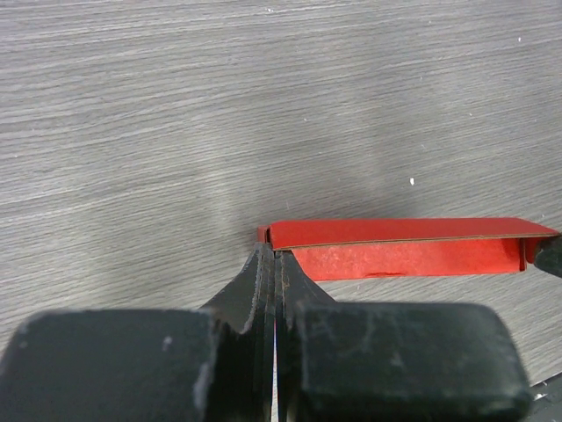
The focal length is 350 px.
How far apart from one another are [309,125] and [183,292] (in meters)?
0.14

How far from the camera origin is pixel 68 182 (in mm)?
204

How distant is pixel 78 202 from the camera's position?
0.671 feet

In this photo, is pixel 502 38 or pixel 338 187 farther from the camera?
pixel 502 38

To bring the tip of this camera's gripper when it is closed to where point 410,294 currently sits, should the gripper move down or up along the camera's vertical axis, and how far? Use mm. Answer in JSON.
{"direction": "down", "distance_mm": 44}

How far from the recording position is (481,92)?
11.32 inches

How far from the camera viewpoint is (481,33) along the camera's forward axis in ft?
0.95

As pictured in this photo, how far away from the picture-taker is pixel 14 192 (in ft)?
0.64

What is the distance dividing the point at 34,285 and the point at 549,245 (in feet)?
0.87

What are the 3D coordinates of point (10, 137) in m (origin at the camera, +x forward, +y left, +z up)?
(0.197, 0.157, 0.043)

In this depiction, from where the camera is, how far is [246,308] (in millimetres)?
80

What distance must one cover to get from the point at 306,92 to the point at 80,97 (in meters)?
0.15

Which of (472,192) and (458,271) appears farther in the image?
(472,192)

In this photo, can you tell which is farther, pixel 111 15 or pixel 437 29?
pixel 437 29

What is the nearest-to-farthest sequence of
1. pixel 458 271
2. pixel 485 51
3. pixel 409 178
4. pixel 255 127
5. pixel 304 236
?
pixel 304 236, pixel 458 271, pixel 255 127, pixel 409 178, pixel 485 51

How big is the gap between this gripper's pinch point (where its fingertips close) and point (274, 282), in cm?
5.0

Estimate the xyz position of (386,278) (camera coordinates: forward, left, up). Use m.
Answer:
(0.255, -0.078, -0.048)

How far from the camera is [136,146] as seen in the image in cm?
21.5

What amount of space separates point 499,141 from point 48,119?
1.096 feet

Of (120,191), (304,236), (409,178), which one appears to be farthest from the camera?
(409,178)

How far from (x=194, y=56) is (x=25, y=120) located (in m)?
0.11

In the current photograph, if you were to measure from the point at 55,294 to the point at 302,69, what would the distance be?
0.21 m

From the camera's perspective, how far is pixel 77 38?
0.21 meters

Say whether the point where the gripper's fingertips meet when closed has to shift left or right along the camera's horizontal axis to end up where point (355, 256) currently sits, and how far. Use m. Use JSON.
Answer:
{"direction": "right", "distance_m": 0.037}

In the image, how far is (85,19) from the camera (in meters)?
0.21

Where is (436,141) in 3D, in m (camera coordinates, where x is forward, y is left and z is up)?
(0.273, -0.123, 0.057)

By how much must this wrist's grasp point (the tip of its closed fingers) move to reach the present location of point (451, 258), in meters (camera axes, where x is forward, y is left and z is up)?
(0.018, -0.086, -0.004)
